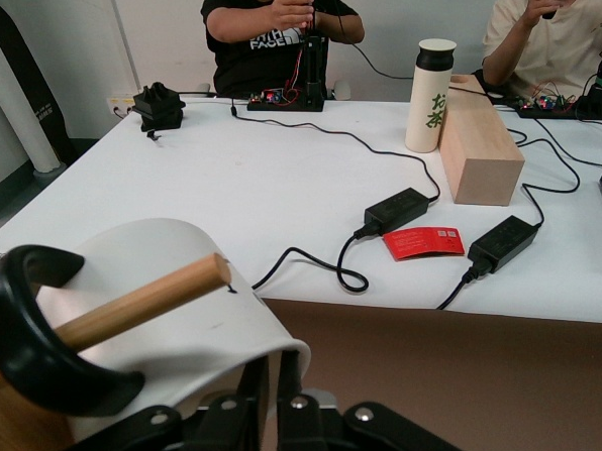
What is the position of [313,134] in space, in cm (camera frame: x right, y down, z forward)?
(2.9, -20.9, 90.2)

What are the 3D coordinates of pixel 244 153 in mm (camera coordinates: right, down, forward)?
(-120, -153, 838)

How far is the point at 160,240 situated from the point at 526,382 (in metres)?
0.436

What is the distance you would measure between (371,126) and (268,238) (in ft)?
1.484

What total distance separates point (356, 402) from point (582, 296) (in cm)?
35.0

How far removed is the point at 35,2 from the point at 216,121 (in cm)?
150.7

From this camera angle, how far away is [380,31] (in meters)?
1.703

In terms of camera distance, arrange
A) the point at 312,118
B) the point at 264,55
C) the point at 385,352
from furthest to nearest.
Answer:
the point at 264,55 → the point at 312,118 → the point at 385,352

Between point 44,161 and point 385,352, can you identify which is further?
point 44,161

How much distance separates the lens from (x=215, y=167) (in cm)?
79.6

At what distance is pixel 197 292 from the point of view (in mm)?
109

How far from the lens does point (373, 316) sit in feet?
1.634

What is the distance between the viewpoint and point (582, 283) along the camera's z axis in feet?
1.773

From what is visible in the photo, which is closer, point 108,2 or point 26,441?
point 26,441

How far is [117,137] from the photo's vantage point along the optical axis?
0.916 metres

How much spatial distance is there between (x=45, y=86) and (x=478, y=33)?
209.8cm

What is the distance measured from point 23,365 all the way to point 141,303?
1.22 inches

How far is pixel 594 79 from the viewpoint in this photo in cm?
93.0

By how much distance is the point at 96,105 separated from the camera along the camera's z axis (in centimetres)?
208.7

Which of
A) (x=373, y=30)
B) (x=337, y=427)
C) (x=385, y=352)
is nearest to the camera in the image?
(x=337, y=427)

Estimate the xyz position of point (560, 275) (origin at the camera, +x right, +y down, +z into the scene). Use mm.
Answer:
(368, 72, 551)

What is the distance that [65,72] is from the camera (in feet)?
6.517

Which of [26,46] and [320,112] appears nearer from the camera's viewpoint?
[320,112]
